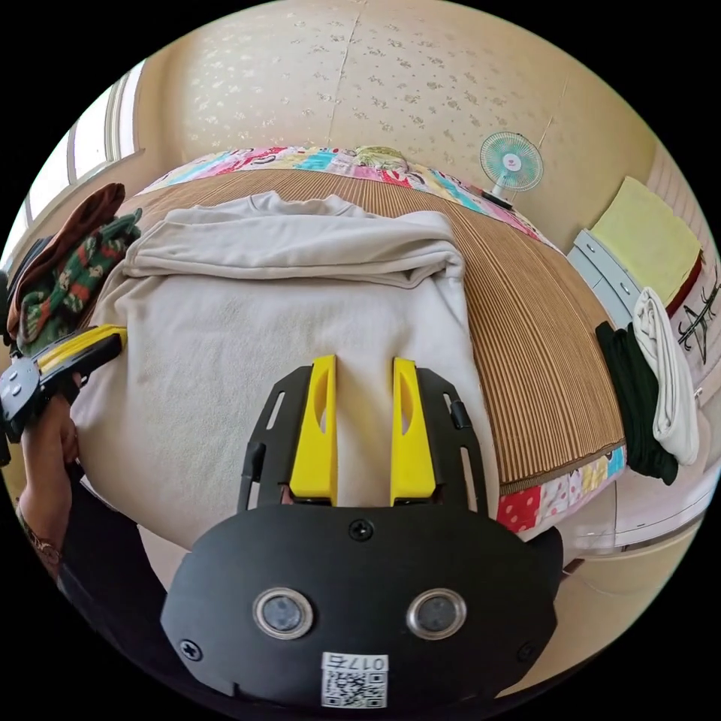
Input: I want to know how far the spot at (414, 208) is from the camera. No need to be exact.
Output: 46 cm
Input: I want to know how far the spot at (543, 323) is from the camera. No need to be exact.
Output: 30 cm
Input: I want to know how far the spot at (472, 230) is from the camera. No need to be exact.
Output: 47 cm
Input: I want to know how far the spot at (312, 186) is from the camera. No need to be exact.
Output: 44 cm
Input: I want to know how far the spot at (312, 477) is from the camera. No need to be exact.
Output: 6 cm
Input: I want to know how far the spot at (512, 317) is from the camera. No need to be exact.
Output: 28 cm
